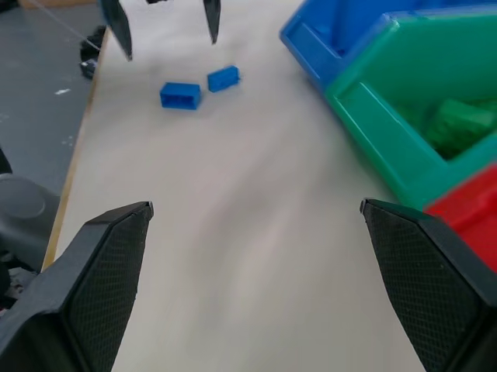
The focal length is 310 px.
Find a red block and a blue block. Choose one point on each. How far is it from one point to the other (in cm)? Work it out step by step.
Red block: at (468, 208), depth ≈ 14.0 cm
Blue block: at (182, 96), depth ≈ 26.3 cm
Offset across the image ≈ 17.9 cm
Depth offset = 26.3 − 14.0 = 12.3 cm
Total distance = √(offset across the image² + depth offset²) = √(17.9² + 12.3²) = 21.7 cm
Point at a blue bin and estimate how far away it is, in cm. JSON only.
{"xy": [330, 49], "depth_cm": 24.6}
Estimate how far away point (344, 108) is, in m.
0.217
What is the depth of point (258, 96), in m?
0.290
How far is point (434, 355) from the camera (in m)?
0.066
